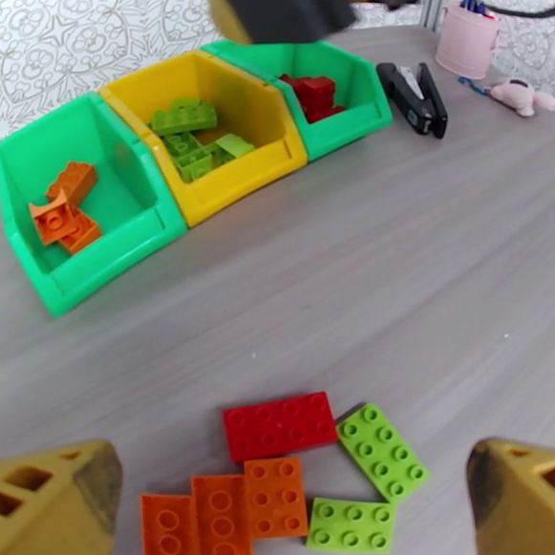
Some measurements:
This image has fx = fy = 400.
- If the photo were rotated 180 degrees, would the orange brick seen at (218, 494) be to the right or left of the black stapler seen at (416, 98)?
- right
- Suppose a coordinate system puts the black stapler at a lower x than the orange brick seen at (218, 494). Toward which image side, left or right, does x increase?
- left
